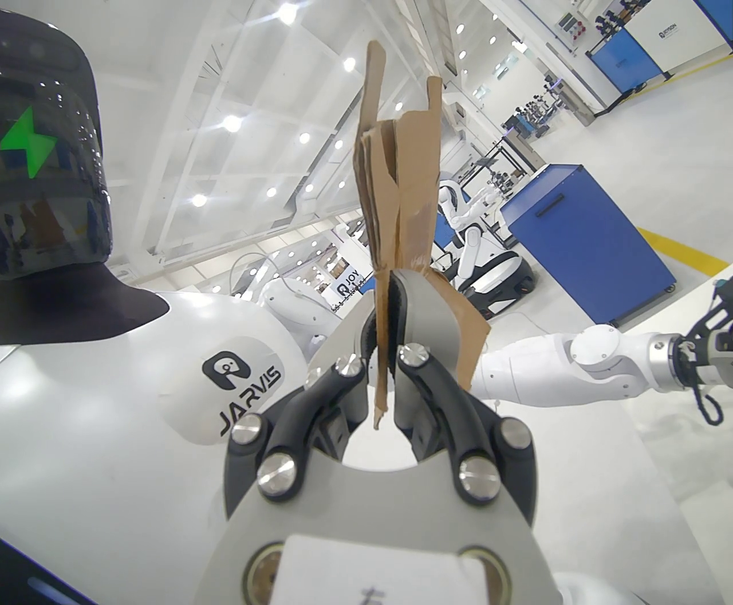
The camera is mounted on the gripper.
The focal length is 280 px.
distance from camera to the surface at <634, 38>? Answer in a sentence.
The surface at <634, 38> is at a depth of 3.75 m.
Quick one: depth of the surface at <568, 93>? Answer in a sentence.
Along the camera's viewing axis, the surface at <568, 93> is 5.39 m out.
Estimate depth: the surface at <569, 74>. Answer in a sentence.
The estimated depth of the surface at <569, 74> from the camera is 4.97 m.
